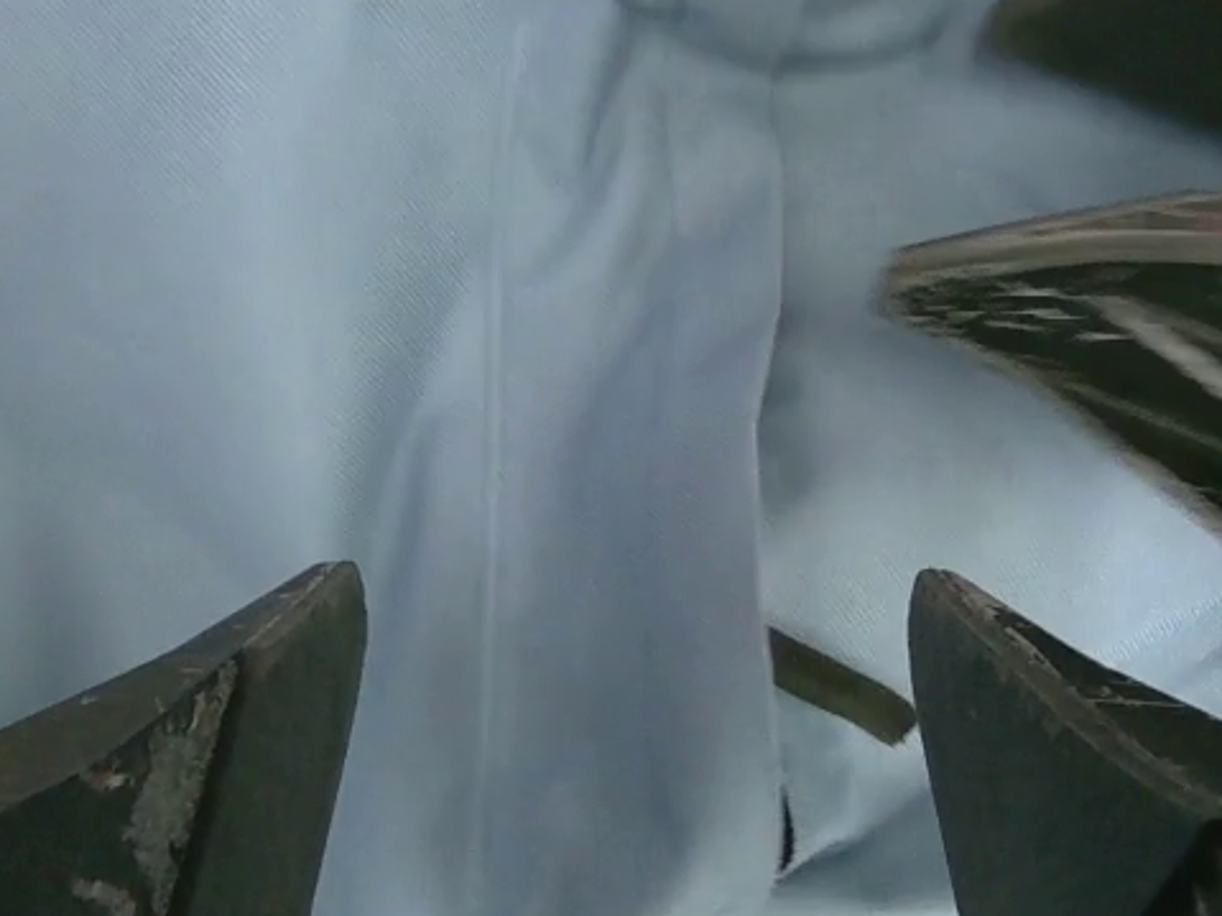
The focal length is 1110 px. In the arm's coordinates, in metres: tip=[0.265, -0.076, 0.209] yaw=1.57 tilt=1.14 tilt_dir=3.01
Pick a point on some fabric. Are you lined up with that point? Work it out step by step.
Fabric: at (230, 213)
Spot straight below the gripper: (526, 644)
Error right in the image ≈ -0.063 m
Error up in the image ≈ 0.087 m
Image right, in the arm's axes = (cos(yaw), sin(yaw)) = (cos(1.57), sin(1.57)) = (0.001, 1.000)
Image up, in the arm's axes = (-sin(yaw), cos(yaw)) = (-1.000, 0.001)
Move = error right × image right + error up × image up = -0.063 × (0.001, 1.000) + 0.087 × (-1.000, 0.001) = (-0.087, -0.063) m
New position = tip + move = (0.265, -0.076) + (-0.087, -0.063) = (0.178, -0.139) m
Distance to move = √((-0.087)² + (-0.063)²) = 0.107 m
Lined up (within 0.02 m)? 0.107 ≥ 0.02, so no
